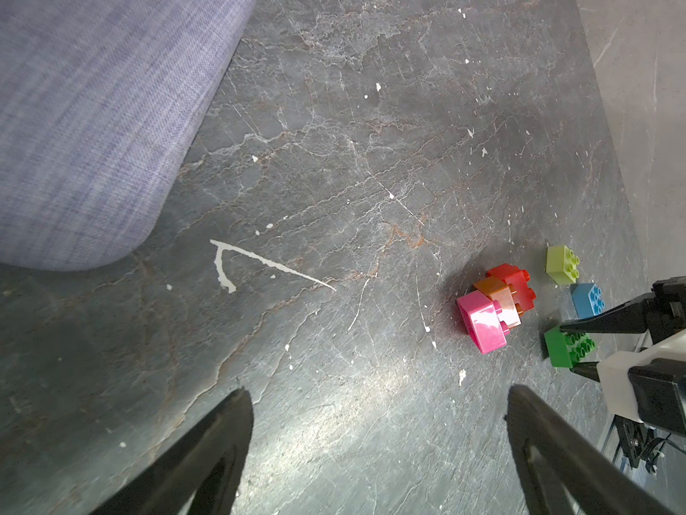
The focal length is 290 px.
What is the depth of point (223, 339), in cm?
13.5
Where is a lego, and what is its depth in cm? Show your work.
Location: (562, 261)
Edges: (562, 284), (563, 245)
Apparent size = sqrt((563 - 562)**2 + (284 - 245)**2) = 39 px
True size ~ 4.2 cm
Depth = focal length * true size / apparent size = 290 * 4.2 / 39 = 31.2 cm
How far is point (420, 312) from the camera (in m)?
0.21
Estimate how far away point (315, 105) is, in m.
0.18
